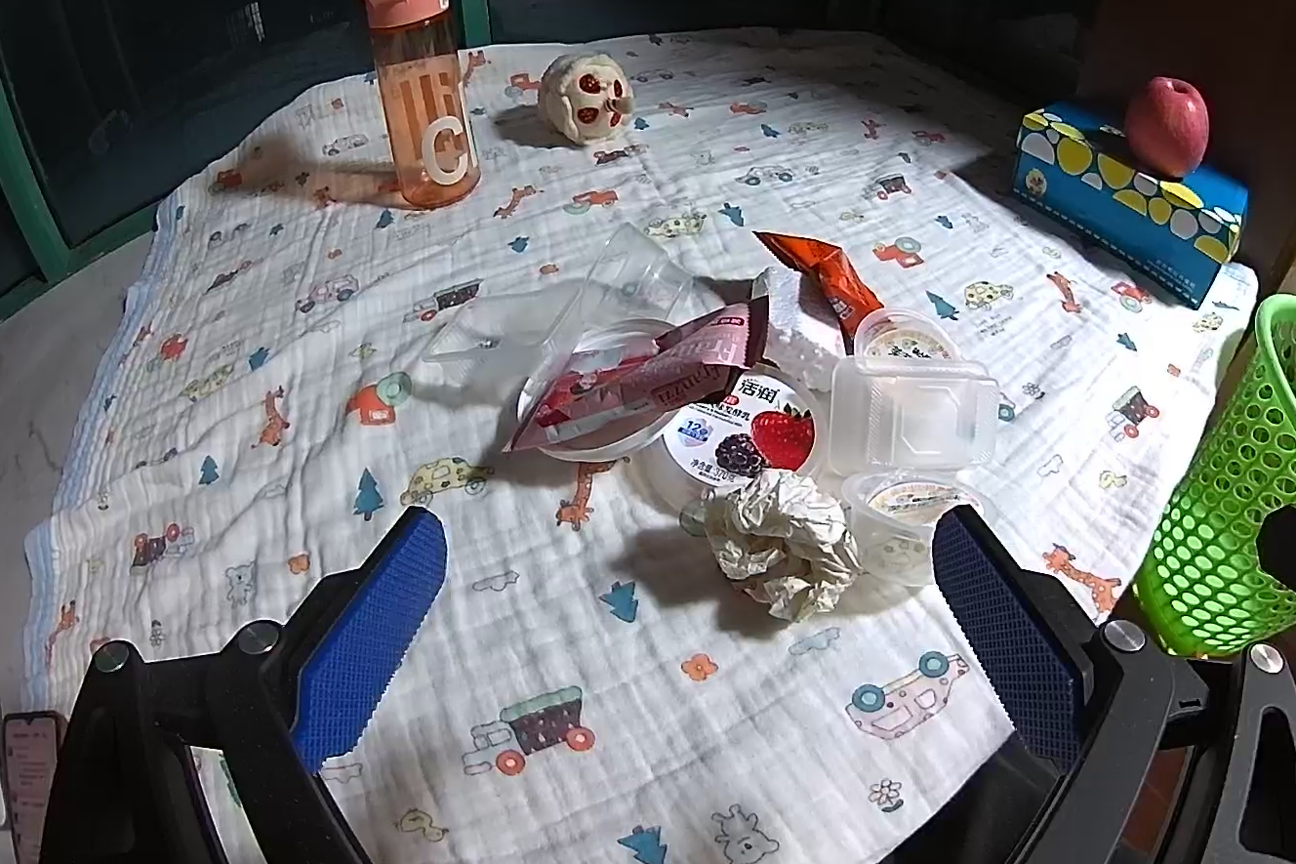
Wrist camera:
### Suppose a cable pulls the dark red wrapper located at (647, 376) and the skull-like toy located at (588, 98) toward the lens at the same speed. Does the skull-like toy located at (588, 98) arrive first?
A) no B) yes
A) no

### In a nearest-first ordering of the skull-like toy located at (588, 98) and the crumpled paper ball located at (783, 542) by distance from the camera, would placing the crumpled paper ball located at (783, 542) first be wrong or correct?
A) wrong B) correct
B) correct

### Which side, left or right, should the arm veer to avoid clipping the patterned cloth located at (294, 363)?
A) right B) left
A) right

### Tap the dark red wrapper located at (647, 376) on its left side, camera view. Does the dark red wrapper located at (647, 376) end up farther or closer, relative to the red apple located at (1169, 123)?
A) farther B) closer
B) closer

